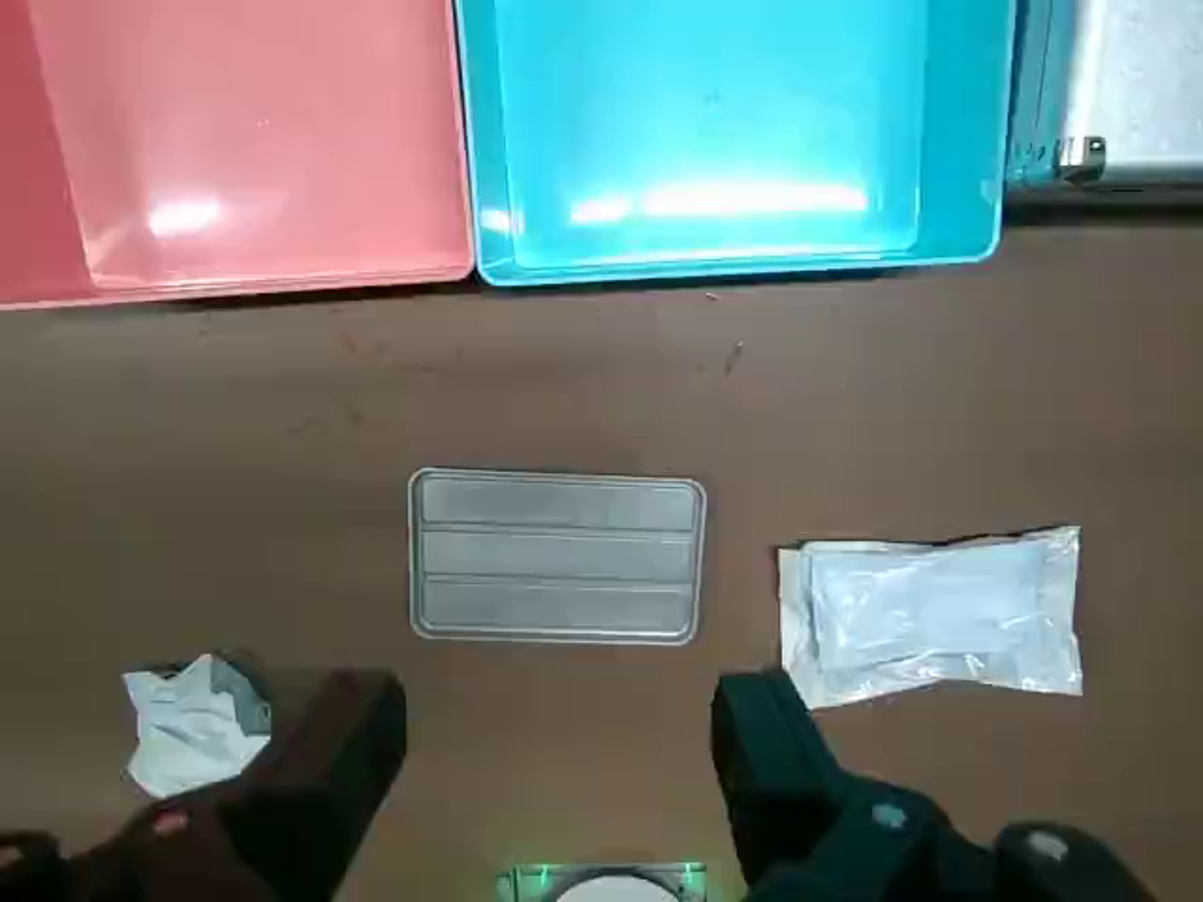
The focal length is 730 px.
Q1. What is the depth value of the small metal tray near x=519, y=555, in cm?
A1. 59.5

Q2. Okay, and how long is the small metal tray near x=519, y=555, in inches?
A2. 9.3

